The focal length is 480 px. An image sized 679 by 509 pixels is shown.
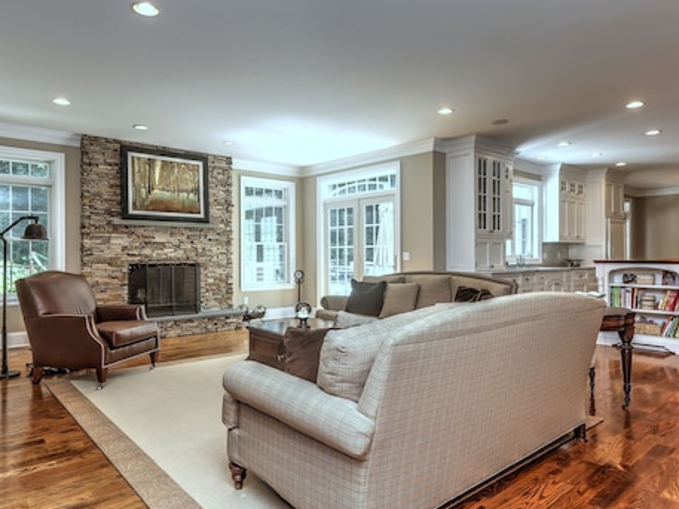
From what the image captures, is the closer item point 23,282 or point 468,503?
point 468,503

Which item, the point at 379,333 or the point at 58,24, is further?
the point at 58,24

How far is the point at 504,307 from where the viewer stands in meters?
1.96

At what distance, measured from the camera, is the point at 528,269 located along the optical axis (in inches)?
301

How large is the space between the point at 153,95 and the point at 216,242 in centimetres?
305

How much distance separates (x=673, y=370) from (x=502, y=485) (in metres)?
3.40

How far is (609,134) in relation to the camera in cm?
632

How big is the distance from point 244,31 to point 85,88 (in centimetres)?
192

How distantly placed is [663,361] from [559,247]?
4139 mm

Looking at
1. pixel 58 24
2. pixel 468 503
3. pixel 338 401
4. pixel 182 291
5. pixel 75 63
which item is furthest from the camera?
pixel 182 291

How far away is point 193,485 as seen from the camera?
7.12ft

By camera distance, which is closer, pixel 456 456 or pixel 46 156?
pixel 456 456

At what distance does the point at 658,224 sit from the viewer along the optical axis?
11.2 meters

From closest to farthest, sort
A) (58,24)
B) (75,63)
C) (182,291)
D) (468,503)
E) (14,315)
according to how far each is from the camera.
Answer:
1. (468,503)
2. (58,24)
3. (75,63)
4. (14,315)
5. (182,291)

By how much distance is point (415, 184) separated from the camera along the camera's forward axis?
6697 millimetres

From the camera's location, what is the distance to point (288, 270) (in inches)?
327

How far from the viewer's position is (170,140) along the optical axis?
6.27 metres

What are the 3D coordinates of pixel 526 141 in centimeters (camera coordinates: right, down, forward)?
(247, -149, 662)

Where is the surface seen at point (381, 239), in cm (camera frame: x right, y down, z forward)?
(61, -21, 729)

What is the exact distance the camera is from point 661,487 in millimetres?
2280

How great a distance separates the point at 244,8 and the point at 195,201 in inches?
168

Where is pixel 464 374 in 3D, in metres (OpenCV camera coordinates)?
(0.47, 0.46, 1.82)

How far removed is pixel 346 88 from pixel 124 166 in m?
3.41
